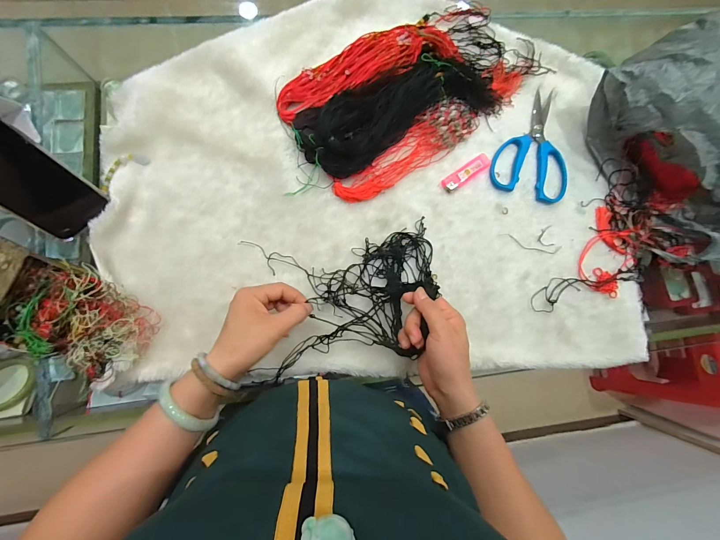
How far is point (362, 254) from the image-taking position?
0.451 meters

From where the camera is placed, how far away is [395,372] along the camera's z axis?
0.443 meters

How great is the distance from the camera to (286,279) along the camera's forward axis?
0.443 meters

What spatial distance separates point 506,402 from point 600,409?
0.447 metres

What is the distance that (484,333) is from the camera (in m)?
0.457

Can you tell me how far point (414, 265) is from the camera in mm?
455

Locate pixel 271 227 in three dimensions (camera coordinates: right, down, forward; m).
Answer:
(-0.121, -0.058, 0.443)

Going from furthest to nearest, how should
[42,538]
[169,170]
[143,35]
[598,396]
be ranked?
[598,396] → [143,35] → [169,170] → [42,538]

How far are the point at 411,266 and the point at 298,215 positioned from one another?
0.173 metres

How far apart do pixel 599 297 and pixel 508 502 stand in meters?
0.328

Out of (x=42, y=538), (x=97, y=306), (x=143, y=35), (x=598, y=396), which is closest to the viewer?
(x=42, y=538)

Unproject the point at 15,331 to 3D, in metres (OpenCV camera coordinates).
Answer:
(-0.404, 0.072, 0.380)

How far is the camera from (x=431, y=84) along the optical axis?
447mm

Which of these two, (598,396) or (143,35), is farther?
(598,396)

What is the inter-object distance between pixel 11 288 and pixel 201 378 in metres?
0.283

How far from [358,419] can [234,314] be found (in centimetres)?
16.4

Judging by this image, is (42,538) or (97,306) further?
(97,306)

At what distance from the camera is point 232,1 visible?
1.454 m

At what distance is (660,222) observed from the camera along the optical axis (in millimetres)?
507

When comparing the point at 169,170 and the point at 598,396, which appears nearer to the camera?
the point at 169,170

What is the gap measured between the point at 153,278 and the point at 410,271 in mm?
342

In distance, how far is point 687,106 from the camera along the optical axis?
1.279 ft

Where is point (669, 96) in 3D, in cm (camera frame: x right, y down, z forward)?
(36.7, -20.6, 38.5)
